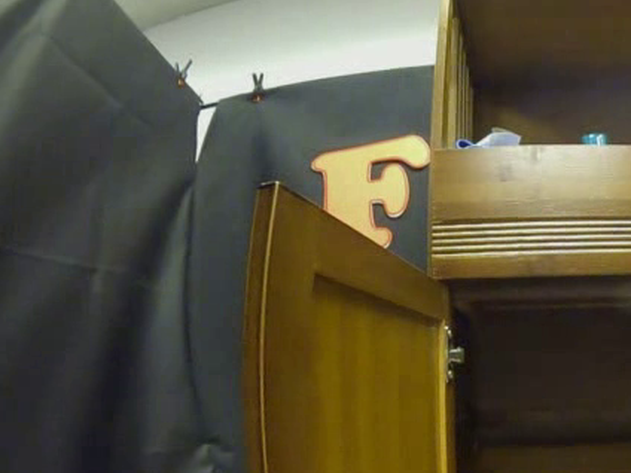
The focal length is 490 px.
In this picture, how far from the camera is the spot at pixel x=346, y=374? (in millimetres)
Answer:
233 millimetres
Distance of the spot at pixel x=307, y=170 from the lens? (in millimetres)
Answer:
1157 millimetres
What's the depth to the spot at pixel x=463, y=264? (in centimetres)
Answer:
41 centimetres
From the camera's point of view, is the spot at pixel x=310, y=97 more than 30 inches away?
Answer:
yep
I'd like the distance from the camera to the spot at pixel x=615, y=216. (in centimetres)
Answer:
37 centimetres
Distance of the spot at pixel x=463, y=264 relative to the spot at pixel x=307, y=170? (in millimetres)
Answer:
789 millimetres
